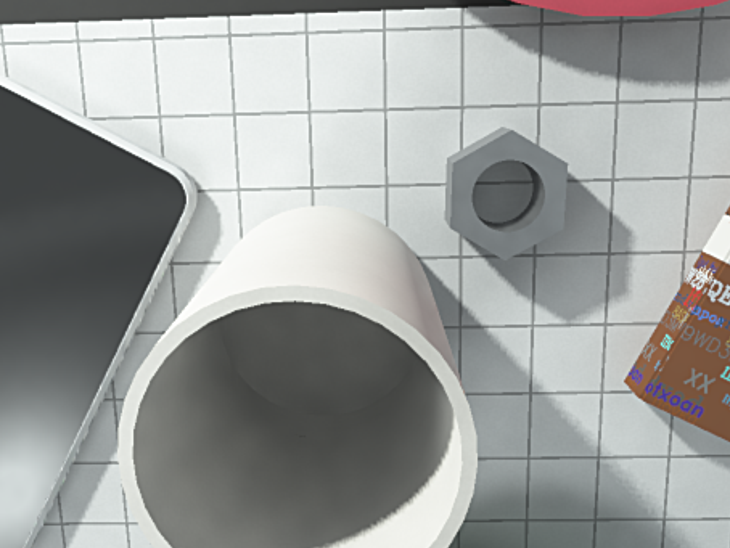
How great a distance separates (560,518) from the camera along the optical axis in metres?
0.278

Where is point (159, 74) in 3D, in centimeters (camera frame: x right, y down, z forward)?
(-6.1, -5.9, 24.6)

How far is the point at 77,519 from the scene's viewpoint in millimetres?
279

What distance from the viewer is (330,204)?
0.255 m

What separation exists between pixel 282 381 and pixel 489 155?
0.313 ft

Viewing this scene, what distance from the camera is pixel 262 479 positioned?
21.5 centimetres

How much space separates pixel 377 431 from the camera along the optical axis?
0.242 metres

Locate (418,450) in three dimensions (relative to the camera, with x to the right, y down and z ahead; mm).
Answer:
(13, 44, 206)

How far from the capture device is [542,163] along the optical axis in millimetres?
235

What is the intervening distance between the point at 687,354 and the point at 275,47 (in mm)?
151

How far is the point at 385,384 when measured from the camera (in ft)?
0.865

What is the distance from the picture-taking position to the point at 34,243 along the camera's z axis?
0.249 m
